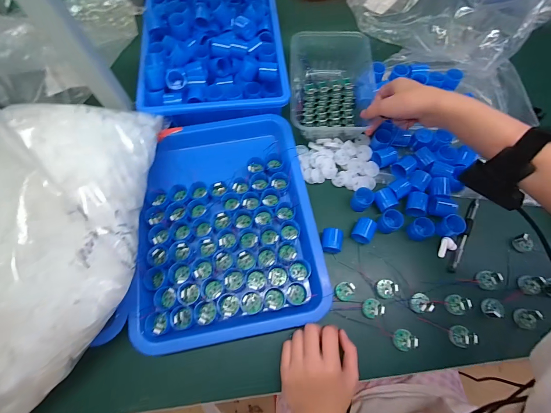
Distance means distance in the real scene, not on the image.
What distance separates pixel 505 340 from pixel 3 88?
85.5cm

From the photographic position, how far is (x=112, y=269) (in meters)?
0.290

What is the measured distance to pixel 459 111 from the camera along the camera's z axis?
312 millimetres

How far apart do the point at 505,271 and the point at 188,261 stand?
46.6 centimetres

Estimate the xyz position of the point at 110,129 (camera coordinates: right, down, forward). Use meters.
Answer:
(-0.210, -0.099, 0.350)

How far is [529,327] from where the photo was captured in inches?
14.48

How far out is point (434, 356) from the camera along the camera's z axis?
0.390 metres

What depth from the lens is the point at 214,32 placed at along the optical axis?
500mm

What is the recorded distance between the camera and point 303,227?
398mm

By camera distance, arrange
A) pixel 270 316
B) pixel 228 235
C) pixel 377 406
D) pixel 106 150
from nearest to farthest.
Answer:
pixel 106 150 < pixel 270 316 < pixel 228 235 < pixel 377 406

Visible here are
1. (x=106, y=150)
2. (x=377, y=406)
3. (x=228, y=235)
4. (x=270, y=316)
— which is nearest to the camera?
(x=106, y=150)

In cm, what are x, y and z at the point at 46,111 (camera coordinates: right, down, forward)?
(-27.1, -11.2, 32.5)

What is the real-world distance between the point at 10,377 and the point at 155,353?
131 millimetres

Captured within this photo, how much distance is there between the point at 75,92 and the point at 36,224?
361 mm

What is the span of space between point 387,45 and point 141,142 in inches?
20.50

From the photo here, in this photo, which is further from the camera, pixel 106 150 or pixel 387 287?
pixel 387 287

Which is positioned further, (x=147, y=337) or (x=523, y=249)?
(x=523, y=249)

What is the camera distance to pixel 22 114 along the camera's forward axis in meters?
0.316

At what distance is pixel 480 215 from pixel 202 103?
47.5 cm

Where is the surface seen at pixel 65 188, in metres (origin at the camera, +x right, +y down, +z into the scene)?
(-0.218, -0.019, 0.286)

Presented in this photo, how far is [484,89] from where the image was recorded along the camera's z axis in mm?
530

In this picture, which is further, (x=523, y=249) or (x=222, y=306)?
(x=523, y=249)

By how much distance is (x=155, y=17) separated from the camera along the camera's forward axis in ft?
1.611
